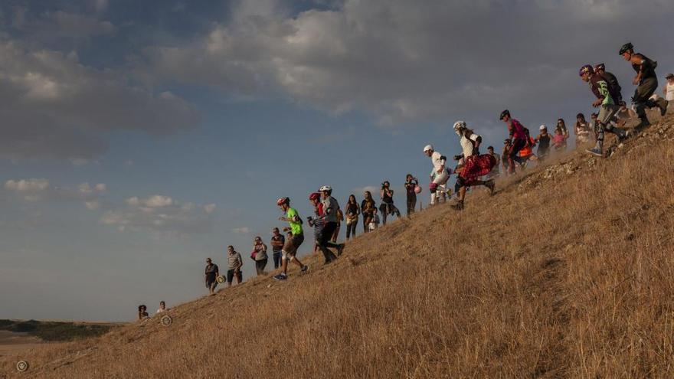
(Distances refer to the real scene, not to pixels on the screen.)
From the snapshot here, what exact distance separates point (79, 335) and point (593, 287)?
1253 inches

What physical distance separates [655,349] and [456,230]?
23.6ft

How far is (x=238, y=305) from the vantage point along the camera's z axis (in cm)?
1379

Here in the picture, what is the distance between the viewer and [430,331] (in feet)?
16.5

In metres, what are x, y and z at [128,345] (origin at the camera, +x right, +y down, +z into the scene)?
(-6.16, 4.61, 14.50)

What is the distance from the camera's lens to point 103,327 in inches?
1300

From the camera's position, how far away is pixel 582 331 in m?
4.09

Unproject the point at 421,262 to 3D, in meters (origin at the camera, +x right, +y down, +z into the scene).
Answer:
(1.58, 1.36, 9.20)

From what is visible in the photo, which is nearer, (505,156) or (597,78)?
(597,78)

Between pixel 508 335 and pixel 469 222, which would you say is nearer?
pixel 508 335

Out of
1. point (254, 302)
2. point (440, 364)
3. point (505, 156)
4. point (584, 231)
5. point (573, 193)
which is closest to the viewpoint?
point (440, 364)

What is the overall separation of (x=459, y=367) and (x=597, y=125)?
30.6 ft

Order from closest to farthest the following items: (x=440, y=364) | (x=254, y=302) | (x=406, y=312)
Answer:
(x=440, y=364)
(x=406, y=312)
(x=254, y=302)

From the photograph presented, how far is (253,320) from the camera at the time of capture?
9359 millimetres

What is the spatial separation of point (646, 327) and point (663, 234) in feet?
8.49

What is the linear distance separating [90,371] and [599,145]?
1244 centimetres

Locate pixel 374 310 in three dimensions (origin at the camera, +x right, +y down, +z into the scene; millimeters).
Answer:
(497, 1620, 6574)

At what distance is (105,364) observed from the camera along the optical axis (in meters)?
11.3

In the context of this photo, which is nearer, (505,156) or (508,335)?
(508,335)

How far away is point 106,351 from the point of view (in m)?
15.0

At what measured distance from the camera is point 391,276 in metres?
8.58

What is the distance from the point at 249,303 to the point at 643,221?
9683 millimetres

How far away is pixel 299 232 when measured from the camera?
45.0ft
